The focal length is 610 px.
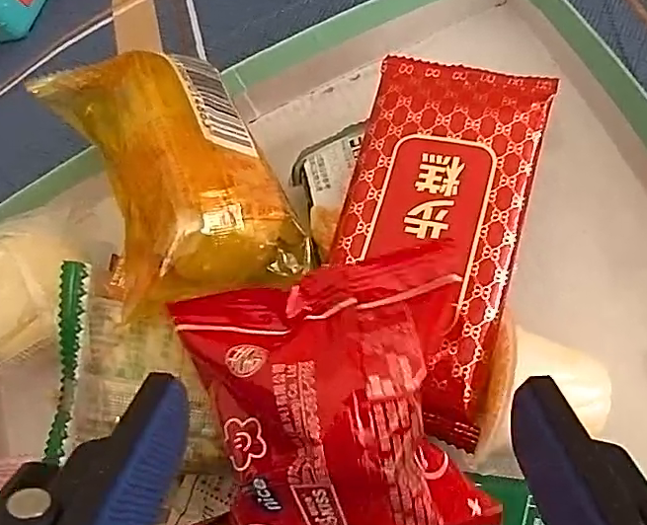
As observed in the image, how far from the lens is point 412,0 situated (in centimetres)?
22.6

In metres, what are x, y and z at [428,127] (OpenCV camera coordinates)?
(0.033, -0.042, 0.185)

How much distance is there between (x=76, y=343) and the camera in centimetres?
17.6

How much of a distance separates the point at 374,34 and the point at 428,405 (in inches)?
6.01

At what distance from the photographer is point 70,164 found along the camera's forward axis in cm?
24.4

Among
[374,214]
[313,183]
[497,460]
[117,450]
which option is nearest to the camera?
[117,450]

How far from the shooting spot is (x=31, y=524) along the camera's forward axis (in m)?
0.072

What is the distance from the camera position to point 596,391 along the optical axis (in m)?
0.156

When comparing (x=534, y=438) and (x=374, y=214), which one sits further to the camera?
(x=374, y=214)

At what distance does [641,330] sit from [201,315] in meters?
0.137

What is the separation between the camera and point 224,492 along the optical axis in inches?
6.46

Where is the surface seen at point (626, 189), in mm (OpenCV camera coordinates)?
(107, -24, 194)

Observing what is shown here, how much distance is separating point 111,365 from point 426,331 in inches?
3.60

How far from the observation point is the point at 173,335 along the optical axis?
0.565 ft

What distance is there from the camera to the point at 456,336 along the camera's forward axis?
0.526ft

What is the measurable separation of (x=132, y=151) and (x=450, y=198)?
96mm

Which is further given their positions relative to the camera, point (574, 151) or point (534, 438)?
point (574, 151)

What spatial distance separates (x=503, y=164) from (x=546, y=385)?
0.089 metres

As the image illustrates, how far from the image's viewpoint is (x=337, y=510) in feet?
0.423

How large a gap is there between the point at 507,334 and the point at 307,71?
0.142 metres

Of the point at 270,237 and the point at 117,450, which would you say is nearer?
the point at 117,450

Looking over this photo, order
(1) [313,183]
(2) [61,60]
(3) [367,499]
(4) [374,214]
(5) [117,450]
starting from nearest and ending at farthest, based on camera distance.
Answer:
(5) [117,450] → (3) [367,499] → (4) [374,214] → (1) [313,183] → (2) [61,60]

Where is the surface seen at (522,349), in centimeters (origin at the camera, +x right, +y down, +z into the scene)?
(5.3, 2.4, 15.5)
